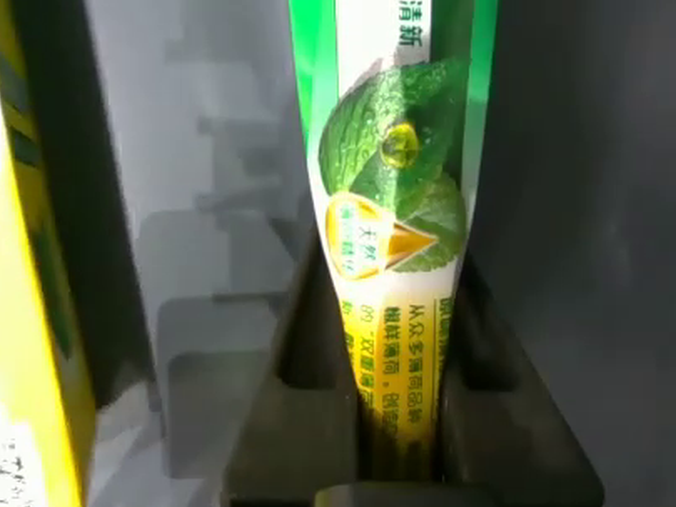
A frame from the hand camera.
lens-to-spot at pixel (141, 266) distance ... 14.5 centimetres
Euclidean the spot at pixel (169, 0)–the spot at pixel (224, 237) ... 6.4 centimetres
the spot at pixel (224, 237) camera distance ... 15.1 centimetres
